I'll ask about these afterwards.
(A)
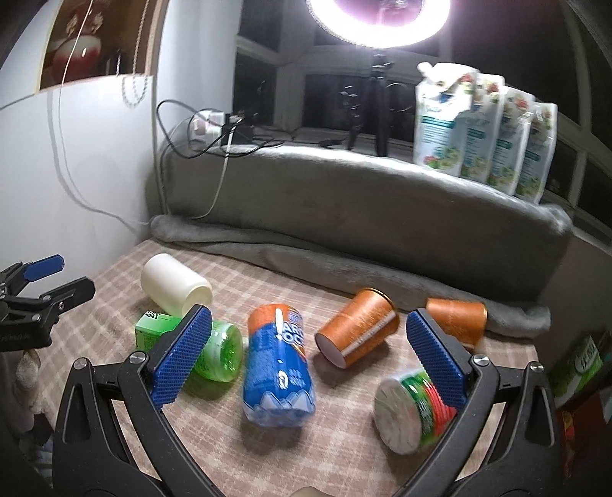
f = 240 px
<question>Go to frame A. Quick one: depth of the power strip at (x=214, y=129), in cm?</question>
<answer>40.2 cm</answer>
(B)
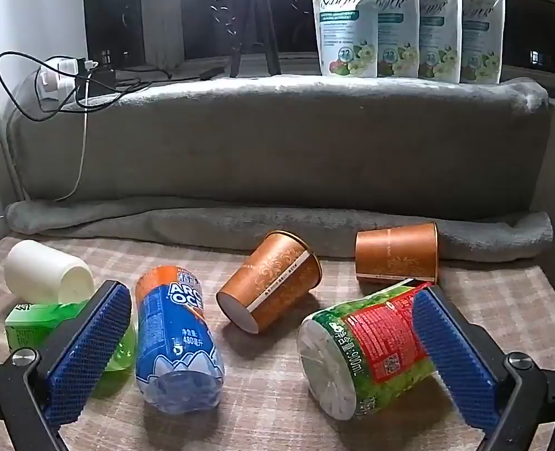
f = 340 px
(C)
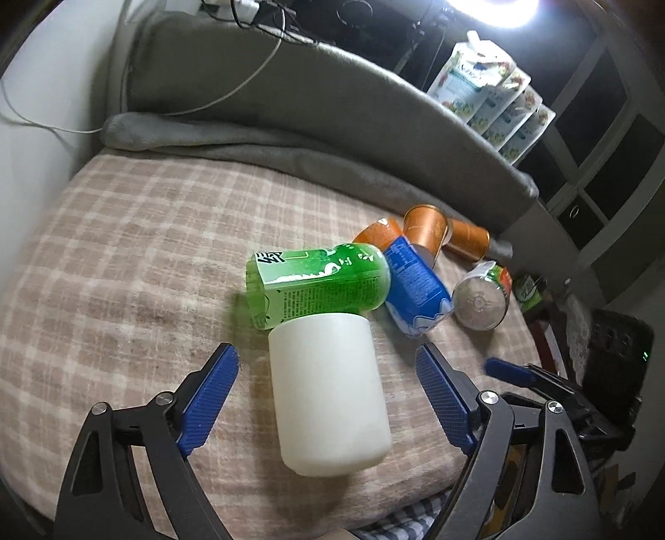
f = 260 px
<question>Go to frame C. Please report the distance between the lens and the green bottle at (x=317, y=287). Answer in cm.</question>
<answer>19.0 cm</answer>
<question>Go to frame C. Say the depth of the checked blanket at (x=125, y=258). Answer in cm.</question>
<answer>17.7 cm</answer>
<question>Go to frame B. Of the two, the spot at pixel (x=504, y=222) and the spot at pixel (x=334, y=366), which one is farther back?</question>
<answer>The spot at pixel (x=504, y=222)</answer>
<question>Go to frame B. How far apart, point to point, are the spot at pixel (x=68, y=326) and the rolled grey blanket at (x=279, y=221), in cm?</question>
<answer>33.4 cm</answer>
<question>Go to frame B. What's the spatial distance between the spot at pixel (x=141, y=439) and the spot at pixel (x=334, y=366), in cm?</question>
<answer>15.6 cm</answer>
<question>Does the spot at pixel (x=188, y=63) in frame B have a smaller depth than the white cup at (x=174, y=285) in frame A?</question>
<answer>No</answer>
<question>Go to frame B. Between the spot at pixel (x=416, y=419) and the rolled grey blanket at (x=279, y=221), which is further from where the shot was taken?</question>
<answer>The rolled grey blanket at (x=279, y=221)</answer>
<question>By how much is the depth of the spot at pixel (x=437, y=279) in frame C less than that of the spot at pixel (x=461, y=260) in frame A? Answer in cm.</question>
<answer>6.2 cm</answer>
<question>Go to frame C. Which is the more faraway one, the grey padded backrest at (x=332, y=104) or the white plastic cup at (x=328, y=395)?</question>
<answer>The grey padded backrest</answer>
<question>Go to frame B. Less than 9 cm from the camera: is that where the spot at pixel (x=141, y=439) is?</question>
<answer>No</answer>
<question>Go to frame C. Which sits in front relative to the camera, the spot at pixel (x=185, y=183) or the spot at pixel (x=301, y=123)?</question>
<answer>The spot at pixel (x=185, y=183)</answer>
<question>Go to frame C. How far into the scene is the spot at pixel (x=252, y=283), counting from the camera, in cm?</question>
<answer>19.4 cm</answer>
